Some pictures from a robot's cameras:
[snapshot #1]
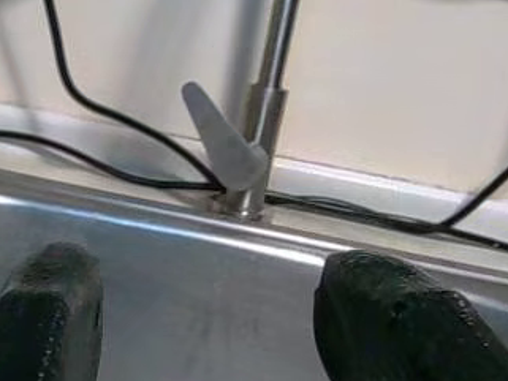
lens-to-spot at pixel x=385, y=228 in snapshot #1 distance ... 486 mm
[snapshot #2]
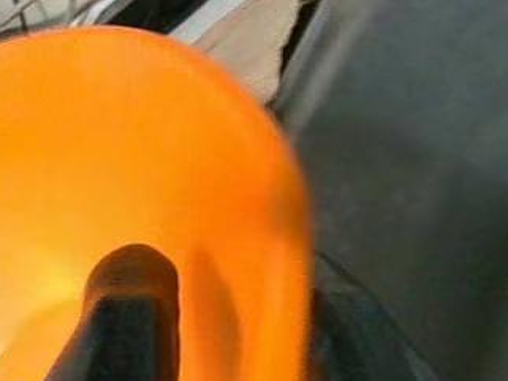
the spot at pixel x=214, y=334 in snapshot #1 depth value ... 407 mm
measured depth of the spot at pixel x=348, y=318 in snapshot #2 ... 73 mm
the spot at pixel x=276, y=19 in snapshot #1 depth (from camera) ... 407 mm
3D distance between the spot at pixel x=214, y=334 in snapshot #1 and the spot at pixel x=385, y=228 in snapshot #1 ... 159 mm
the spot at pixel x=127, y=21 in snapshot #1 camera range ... 472 mm
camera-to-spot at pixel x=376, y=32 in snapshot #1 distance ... 474 mm
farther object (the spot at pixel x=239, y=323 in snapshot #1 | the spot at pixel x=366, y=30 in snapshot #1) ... the spot at pixel x=366, y=30 in snapshot #1
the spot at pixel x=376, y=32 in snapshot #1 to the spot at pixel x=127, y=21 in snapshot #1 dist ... 182 mm
